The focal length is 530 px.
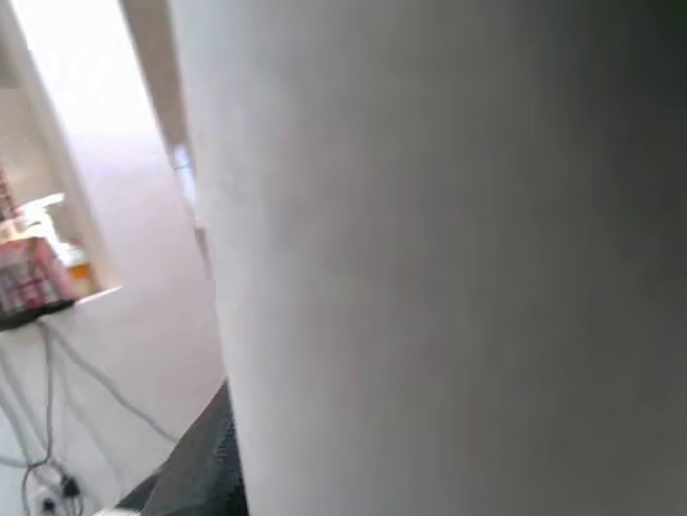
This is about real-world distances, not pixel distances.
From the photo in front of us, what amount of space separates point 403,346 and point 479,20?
0.028m

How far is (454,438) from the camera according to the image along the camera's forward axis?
4.8 cm

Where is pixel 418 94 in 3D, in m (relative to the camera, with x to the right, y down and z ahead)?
(0.006, -0.013, 0.043)

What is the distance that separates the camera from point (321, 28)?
0.045 meters

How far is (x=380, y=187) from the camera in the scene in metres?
0.045

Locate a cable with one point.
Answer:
(28, 491)

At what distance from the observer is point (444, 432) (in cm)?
4.9

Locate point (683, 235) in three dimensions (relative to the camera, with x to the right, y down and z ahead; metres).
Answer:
(0.028, -0.002, 0.043)

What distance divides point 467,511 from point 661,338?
0.024m

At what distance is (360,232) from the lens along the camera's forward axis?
47 millimetres

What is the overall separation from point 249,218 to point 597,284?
3.2cm

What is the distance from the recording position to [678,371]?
47mm

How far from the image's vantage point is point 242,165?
5.1 cm

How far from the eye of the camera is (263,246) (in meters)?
0.051
